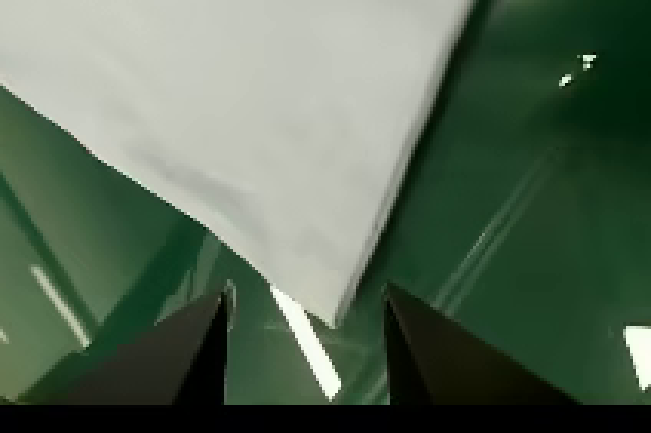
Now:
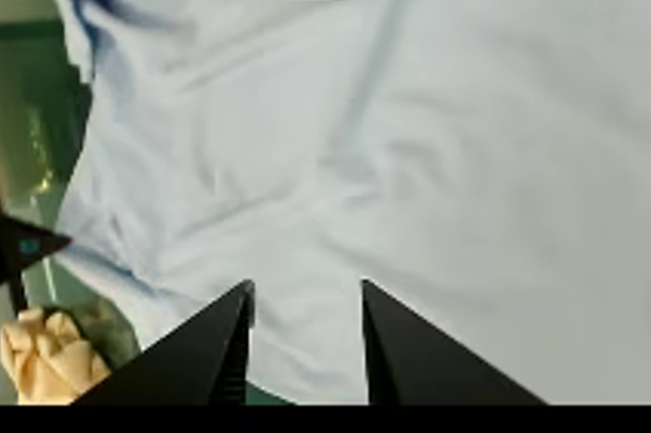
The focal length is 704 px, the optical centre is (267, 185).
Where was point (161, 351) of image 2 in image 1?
on the gripper
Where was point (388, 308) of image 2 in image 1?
on the gripper
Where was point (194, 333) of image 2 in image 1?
on the gripper
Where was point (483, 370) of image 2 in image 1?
on the gripper
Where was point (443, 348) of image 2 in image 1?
on the gripper
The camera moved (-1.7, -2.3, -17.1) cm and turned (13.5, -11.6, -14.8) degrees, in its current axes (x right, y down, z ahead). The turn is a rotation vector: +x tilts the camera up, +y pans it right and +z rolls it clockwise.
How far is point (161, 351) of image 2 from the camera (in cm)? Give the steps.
In image 1: it moves with the camera, so can't triangulate
Depth by eye ~ 12.8 cm
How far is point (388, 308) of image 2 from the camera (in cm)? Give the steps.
In image 1: it moves with the camera, so can't triangulate
Depth by eye ~ 14.4 cm
